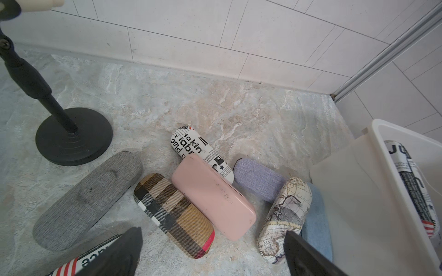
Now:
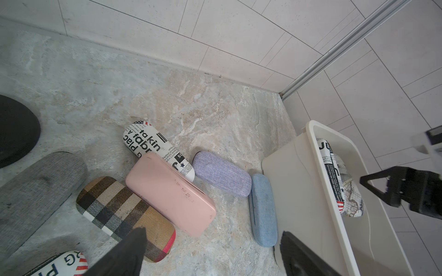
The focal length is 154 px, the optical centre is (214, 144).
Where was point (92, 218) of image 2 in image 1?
[145, 208]
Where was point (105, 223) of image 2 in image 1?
[154, 214]
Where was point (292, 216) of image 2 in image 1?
[353, 236]
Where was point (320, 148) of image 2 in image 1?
[391, 152]
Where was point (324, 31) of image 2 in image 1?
[389, 15]
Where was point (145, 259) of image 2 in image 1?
[186, 253]
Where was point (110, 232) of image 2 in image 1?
[158, 223]
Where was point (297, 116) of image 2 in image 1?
[355, 119]
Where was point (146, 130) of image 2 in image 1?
[189, 134]
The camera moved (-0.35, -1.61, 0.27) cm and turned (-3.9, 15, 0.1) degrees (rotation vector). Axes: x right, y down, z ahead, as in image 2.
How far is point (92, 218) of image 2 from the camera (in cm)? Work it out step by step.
Same point in image 1: (145, 208)
Lens distortion: small, but non-square pixels can throw off triangulation
Depth ~ 22.0 cm
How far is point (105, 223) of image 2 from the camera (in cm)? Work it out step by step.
Same point in image 1: (154, 214)
Lens distortion: small, but non-square pixels can throw off triangulation
Depth ~ 22.2 cm
